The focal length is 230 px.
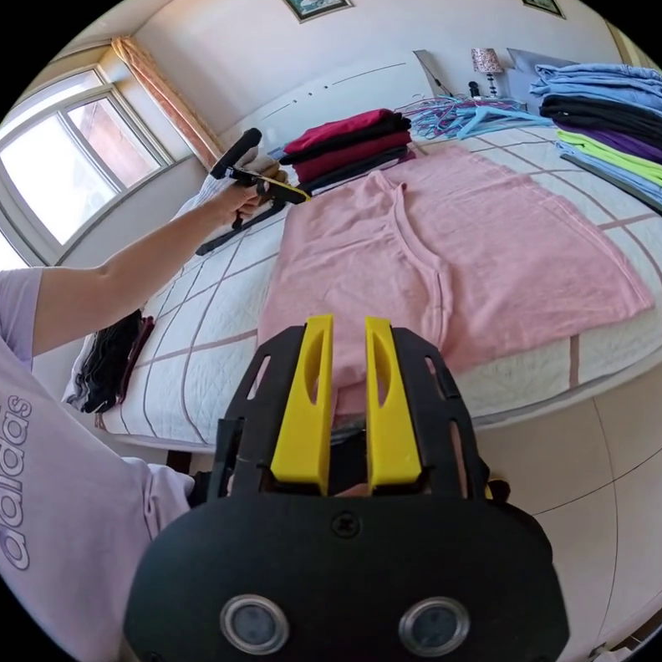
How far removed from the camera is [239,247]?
60.8 cm

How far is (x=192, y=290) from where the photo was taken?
62.0 cm

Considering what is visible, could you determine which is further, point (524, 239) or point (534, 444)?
point (534, 444)

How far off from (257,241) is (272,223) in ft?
0.247

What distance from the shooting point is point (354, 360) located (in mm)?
238

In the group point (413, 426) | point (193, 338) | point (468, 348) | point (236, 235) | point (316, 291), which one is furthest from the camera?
point (236, 235)

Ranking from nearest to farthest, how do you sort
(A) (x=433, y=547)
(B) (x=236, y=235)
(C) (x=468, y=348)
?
(A) (x=433, y=547) < (C) (x=468, y=348) < (B) (x=236, y=235)

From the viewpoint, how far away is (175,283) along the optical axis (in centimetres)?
78.2

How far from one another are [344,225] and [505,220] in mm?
256

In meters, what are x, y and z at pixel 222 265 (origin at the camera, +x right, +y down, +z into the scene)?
(-0.294, -0.179, 0.593)

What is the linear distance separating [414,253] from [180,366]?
0.443 meters

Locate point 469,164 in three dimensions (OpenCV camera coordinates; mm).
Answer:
(276, -357, 368)

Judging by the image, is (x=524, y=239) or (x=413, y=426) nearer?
(x=413, y=426)

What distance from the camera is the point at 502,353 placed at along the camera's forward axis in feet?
0.588

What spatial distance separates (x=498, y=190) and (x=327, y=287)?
318mm

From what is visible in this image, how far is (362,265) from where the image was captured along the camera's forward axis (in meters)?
0.302

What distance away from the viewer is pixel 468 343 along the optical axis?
193mm

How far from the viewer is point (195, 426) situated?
35.9 centimetres

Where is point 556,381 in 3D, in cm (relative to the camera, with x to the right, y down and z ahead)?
(24.0, 4.9, 17.3)

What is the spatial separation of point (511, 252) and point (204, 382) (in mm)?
460

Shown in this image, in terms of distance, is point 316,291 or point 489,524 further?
point 316,291

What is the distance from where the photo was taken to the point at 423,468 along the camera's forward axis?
0.057 metres

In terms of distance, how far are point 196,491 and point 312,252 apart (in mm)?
425
